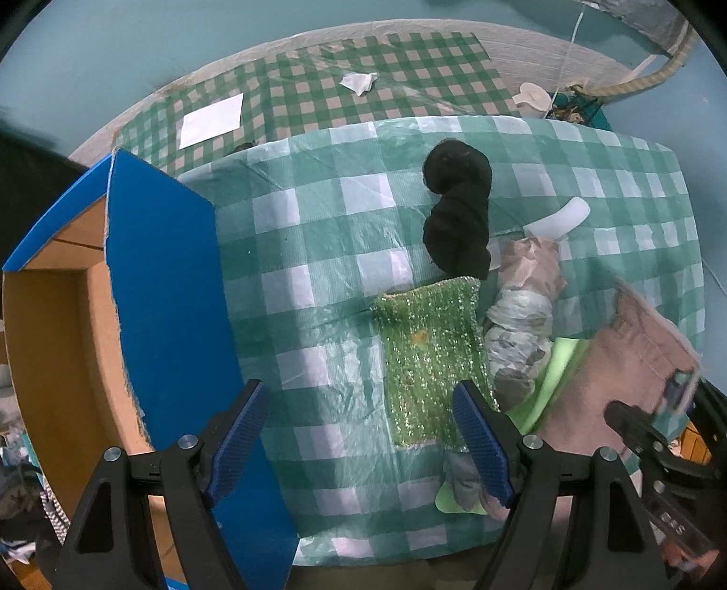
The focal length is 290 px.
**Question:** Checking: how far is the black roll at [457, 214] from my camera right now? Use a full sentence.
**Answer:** Along the camera's viewing axis, the black roll at [457, 214] is 160 millimeters out.

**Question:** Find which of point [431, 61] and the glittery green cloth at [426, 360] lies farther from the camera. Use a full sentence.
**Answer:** Of point [431, 61] and the glittery green cloth at [426, 360], the one farther from the camera is point [431, 61].

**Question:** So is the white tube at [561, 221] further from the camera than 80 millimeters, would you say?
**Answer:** Yes

